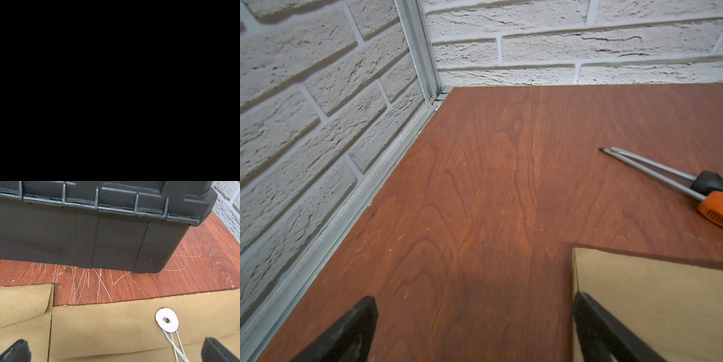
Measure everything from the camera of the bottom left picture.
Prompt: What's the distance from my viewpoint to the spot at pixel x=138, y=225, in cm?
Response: approximately 16.7 centimetres

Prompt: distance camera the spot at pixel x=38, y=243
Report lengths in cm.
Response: approximately 18.0 centimetres

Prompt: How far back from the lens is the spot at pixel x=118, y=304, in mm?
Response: approximately 197 millimetres

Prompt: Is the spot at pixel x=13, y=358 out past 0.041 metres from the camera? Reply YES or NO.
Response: YES

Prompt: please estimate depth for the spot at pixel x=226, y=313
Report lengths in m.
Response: approximately 0.220 metres

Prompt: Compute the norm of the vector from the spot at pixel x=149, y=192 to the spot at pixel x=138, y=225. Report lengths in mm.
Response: approximately 33 millimetres

